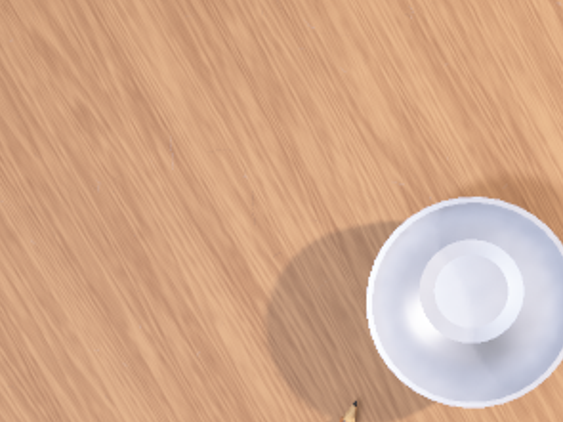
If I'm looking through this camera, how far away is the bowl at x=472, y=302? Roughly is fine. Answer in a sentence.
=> From the viewpoint of this photo, the bowl at x=472, y=302 is 42 cm away.
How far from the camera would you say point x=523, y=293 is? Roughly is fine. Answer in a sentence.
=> From the lens, point x=523, y=293 is about 42 cm away.
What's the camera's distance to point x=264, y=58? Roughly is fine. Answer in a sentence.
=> In camera coordinates, point x=264, y=58 has a depth of 45 cm.
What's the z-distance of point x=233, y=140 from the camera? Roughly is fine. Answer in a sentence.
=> Along the camera's viewing axis, point x=233, y=140 is 46 cm out.
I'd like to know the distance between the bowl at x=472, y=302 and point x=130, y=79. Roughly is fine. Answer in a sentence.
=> Going straight from the bowl at x=472, y=302 to point x=130, y=79 covers 24 cm.
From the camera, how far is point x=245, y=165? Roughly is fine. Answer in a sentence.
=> Measured from the camera, point x=245, y=165 is 46 cm away.
